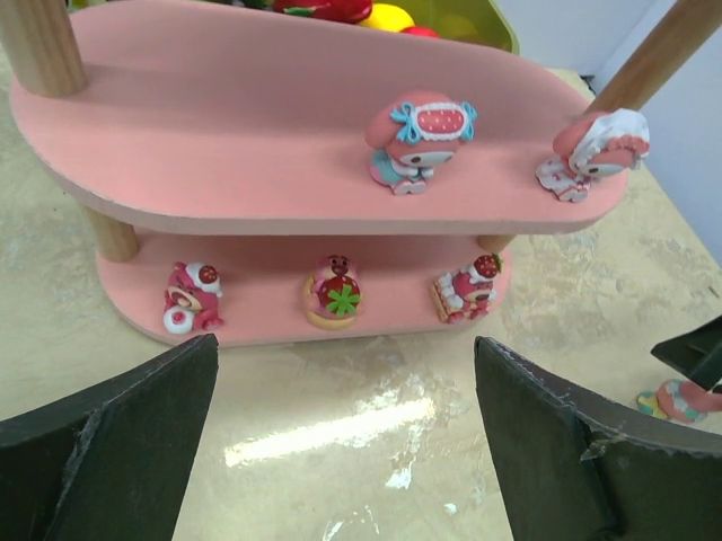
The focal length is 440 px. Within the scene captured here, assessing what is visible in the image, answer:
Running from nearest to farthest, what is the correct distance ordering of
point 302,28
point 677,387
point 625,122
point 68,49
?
1. point 68,49
2. point 625,122
3. point 302,28
4. point 677,387

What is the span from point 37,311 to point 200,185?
234 mm

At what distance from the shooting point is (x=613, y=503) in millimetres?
66

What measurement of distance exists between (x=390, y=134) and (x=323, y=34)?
5.70 inches

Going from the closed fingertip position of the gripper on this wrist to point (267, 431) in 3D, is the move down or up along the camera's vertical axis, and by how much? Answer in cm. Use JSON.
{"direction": "down", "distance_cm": 10.1}

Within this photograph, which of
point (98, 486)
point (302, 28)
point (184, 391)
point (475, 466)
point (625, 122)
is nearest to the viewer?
point (98, 486)

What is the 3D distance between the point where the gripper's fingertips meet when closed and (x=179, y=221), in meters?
0.112

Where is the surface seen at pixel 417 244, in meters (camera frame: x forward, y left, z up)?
(0.450, -0.051, 0.031)

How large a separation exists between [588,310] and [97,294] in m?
0.504

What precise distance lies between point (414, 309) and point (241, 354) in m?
0.159

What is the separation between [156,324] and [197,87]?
0.603 feet

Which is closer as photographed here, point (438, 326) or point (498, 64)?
point (498, 64)

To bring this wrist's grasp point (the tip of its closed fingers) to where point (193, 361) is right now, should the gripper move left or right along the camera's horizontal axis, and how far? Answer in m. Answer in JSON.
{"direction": "left", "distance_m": 0.043}

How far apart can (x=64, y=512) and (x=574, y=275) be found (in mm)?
549

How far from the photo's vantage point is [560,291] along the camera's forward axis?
1.673ft

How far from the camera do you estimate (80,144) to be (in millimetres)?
209

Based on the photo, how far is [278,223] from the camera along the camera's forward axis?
0.731 ft

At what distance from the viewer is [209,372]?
0.140 metres

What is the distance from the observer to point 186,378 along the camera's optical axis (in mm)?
123

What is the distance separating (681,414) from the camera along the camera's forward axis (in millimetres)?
415

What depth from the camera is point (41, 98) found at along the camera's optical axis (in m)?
0.216

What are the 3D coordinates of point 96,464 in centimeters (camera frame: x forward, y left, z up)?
(8.2, 5.1, -3.6)

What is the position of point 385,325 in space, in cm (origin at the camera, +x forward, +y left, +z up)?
(39.4, -1.5, -4.6)

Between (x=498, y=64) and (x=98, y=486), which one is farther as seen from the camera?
(x=498, y=64)

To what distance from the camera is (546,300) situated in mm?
498

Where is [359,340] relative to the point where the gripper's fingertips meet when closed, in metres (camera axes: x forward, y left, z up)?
(0.261, 0.000, -0.038)

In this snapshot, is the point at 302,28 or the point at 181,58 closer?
the point at 181,58
